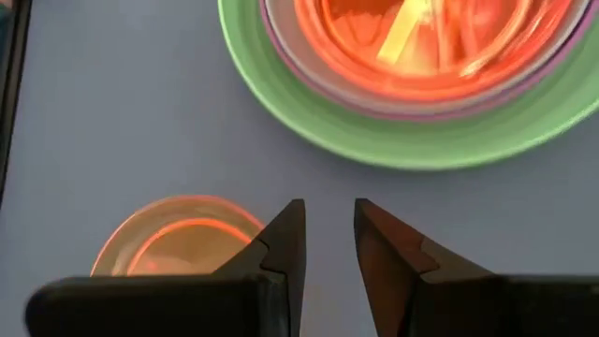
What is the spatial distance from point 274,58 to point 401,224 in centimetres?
16.0

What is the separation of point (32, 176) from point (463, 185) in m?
0.352

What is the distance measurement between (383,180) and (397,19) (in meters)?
0.110

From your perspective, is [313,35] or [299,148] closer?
[313,35]

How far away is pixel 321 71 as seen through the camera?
194 mm

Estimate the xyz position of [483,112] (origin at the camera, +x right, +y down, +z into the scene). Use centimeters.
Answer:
(10.7, -3.2, 17.4)

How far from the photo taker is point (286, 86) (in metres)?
0.200

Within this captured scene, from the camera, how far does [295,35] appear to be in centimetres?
20.1

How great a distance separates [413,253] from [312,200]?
0.499ft

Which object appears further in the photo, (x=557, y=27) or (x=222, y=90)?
(x=222, y=90)

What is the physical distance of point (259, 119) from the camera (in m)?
0.234

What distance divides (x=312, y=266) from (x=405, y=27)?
17.5 centimetres

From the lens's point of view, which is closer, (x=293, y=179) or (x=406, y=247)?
(x=406, y=247)

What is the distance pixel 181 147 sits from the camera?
24.2cm

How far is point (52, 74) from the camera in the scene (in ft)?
0.902

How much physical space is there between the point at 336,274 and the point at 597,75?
0.622ft

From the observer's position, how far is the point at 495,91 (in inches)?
6.86

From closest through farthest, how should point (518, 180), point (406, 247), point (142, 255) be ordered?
point (406, 247) < point (518, 180) < point (142, 255)

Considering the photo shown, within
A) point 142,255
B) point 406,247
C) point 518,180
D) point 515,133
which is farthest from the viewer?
point 142,255

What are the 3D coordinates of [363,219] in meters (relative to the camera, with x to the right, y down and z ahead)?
(0.019, 0.015, 0.091)

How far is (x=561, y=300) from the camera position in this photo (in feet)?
0.113

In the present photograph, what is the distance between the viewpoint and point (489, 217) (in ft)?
0.648

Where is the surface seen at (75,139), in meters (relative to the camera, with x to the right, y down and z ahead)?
(-0.195, -0.026, 0.261)
